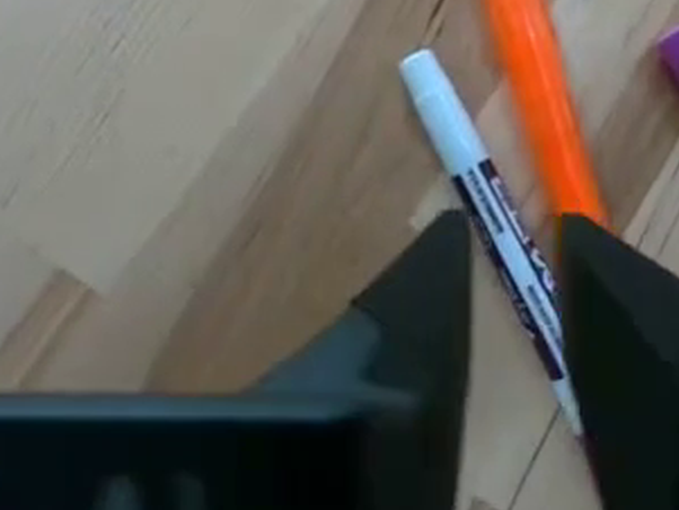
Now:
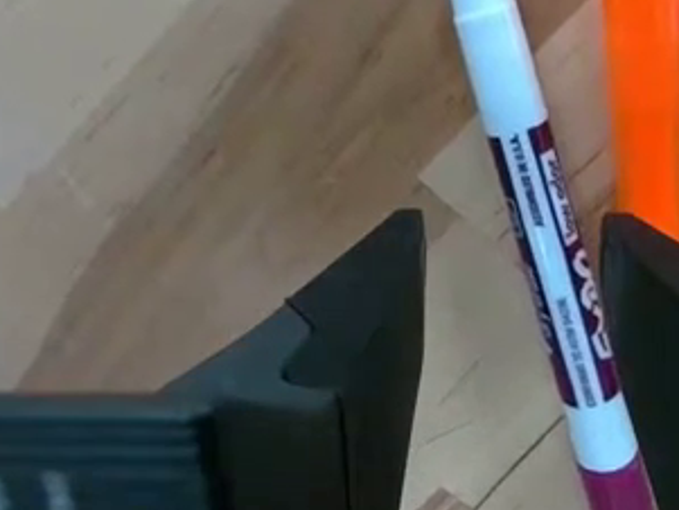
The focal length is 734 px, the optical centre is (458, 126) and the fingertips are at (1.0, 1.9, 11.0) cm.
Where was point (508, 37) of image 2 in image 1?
[452, 105]
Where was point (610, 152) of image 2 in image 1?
[539, 182]
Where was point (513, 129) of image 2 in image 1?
[467, 165]
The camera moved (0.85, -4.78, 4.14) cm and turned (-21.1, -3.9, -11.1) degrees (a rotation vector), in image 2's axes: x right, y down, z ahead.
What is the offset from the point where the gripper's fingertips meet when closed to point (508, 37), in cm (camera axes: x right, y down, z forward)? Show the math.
Match in image 1: (452, 105)
Lens distortion: small
Without the rotation = (452, 105) rotated by (21.1, 3.9, 11.1) degrees = (536, -176)
Shift in y = -176 − 37 = -213 px
Pixels from centre = -176 − 126 = -302 px
Depth = (focal length × move down − pixels from centre × move ahead) ÷ shift = (734 × (-4.78) − (-302) × 4.14) ÷ (-213) = (-3508.52 − (-1250.28)) ÷ (-213) = -2258.24 ÷ (-213) = 10.6 cm
Right of the camera = (x − centre x) × depth ÷ focal length = (508 − 458) × 10.6 ÷ 734 = 0.7 cm
Down from the camera = (y − centre y) × depth ÷ focal length = (37 − 126) × 10.6 ÷ 734 = -1.3 cm
Offset = (right, down, depth) − fingertips = (0.7, -1.3, 10.6) − (1.0, 1.9, 11.0) = (-0.3, -3.2, -0.4) cm
Would closing now pinch that exact spot? no
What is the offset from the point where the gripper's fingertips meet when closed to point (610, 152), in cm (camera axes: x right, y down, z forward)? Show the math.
Match in image 1: (539, 182)
Lens distortion: small
Without the rotation = (539, 182) rotated by (21.1, 3.9, 11.1) degrees = (609, -73)
Shift in y = -73 − 152 = -225 px
Pixels from centre = -73 − 126 = -199 px
Depth = (focal length × move down − pixels from centre × move ahead) ÷ shift = (734 × (-4.78) − (-199) × 4.14) ÷ (-225) = (-3508.52 − (-823.86)) ÷ (-225) = -2684.66 ÷ (-225) = 11.9 cm
Right of the camera = (x − centre x) × depth ÷ focal length = (610 − 458) × 11.9 ÷ 734 = 2.5 cm
Down from the camera = (y − centre y) × depth ÷ focal length = (152 − 126) × 11.9 ÷ 734 = 0.4 cm
Offset = (right, down, depth) − fingertips = (2.5, 0.4, 11.9) − (1.0, 1.9, 11.0) = (1.5, -1.5, 0.9) cm
Would closing now pinch that exact spot? maybe
